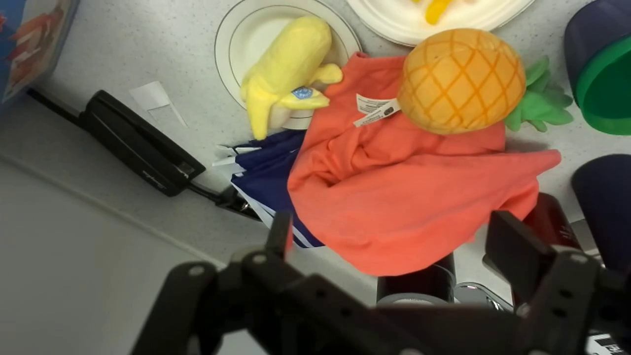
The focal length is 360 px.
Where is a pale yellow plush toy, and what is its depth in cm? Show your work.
Pixel: (291, 64)
Endpoints: (271, 43), (306, 110)
Apparent span = √((306 - 271)² + (110 - 43)²) = 76 px
Physical span ≈ 7.2 cm
Depth = focal length · physical span / apparent span = 360 · 7.2 / 76 = 34.1 cm
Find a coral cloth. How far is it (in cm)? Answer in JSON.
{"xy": [408, 217], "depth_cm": 39.1}
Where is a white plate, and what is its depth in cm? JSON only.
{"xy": [395, 24], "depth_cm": 32.0}
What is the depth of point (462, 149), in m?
0.380
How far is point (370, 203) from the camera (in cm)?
39.3
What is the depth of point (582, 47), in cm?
26.7
